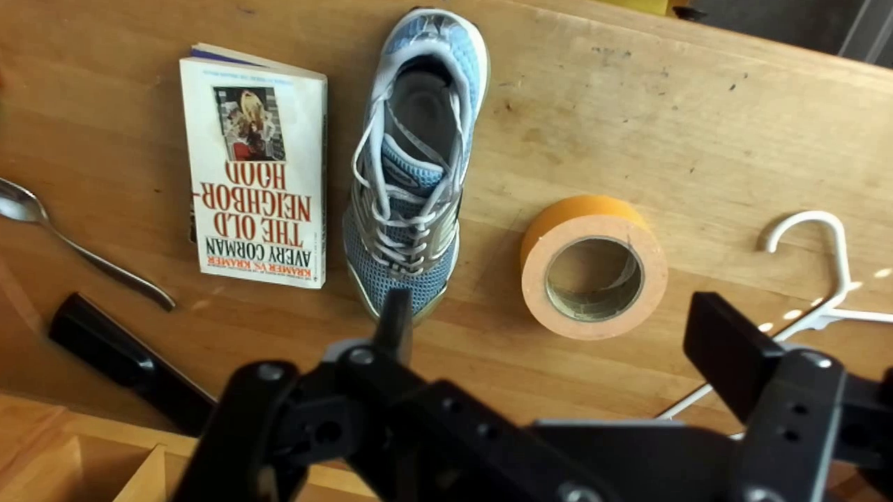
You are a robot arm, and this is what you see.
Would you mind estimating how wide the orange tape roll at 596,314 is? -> Approx. 114 millimetres
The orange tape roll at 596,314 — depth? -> Approx. 443 millimetres
